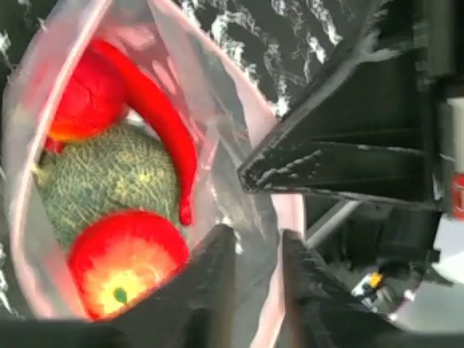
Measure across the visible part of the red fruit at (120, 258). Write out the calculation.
Physical size ≈ 7.0 cm
Opposite edges: (78, 288), (171, 223)
Size in the image = √((171 - 78)² + (288 - 223)²) = 113 px
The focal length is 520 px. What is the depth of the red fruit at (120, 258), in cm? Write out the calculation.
Distance = focal length · physical size / size in the image = 520 · 7.0 / 113 = 32.2 cm
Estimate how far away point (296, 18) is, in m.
0.616
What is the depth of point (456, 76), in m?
0.167
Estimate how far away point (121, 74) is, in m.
0.374
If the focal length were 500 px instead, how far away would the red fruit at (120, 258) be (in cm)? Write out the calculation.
Distance = focal length · physical size / size in the image = 500 · 7.0 / 113 = 31.0 cm
